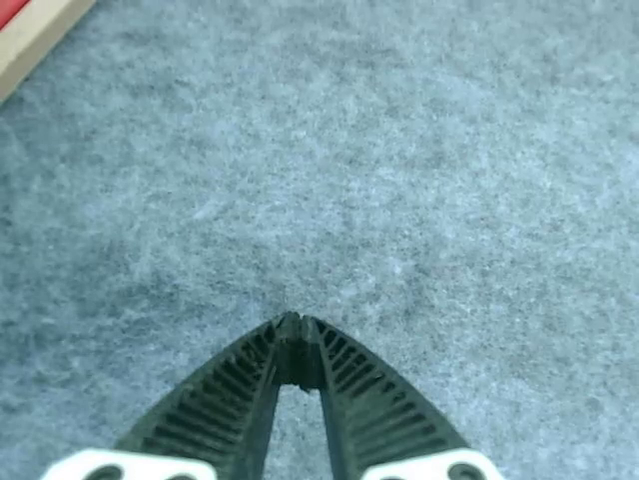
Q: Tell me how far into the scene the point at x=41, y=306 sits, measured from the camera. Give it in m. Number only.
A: 0.130
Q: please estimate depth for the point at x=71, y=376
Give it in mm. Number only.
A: 127
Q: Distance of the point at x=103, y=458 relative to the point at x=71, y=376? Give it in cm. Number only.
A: 6.8
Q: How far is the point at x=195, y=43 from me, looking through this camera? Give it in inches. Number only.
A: 6.2
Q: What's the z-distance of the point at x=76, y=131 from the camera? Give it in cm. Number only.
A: 14.3
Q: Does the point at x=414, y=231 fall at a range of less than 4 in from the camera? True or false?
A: False.
